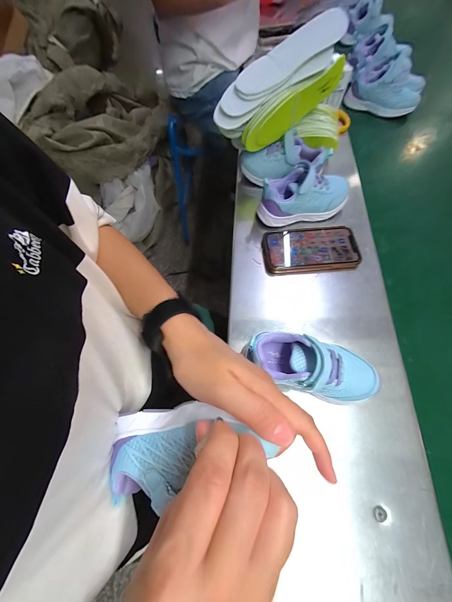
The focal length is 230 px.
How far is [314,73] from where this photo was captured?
0.348m

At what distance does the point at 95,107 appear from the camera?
1.187m

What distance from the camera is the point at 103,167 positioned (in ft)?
3.412

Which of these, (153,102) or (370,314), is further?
(153,102)

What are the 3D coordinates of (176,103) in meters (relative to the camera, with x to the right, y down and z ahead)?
(-0.152, -0.604, 0.710)

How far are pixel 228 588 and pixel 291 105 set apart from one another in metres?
0.528

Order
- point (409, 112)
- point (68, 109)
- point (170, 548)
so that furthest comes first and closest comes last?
point (68, 109), point (409, 112), point (170, 548)

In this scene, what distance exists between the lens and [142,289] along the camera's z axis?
242mm

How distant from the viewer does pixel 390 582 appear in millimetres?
232

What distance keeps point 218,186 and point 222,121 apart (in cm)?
107.7

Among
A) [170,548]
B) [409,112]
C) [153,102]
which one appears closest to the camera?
[170,548]

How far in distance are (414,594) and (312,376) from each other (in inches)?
9.03

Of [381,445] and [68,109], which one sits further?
[68,109]

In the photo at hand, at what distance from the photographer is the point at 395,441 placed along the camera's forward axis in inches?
10.90

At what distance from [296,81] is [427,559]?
0.613 m

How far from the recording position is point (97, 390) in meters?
0.185

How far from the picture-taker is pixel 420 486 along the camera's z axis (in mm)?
262

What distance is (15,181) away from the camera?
0.156 meters

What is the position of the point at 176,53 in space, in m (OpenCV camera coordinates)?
(-0.129, -0.643, 0.602)

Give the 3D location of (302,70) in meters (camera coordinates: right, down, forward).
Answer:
(0.112, -0.340, 0.342)

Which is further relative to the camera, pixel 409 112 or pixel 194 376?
pixel 409 112

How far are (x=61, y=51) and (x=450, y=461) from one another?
2629 millimetres

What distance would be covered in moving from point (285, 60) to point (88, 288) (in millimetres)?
525
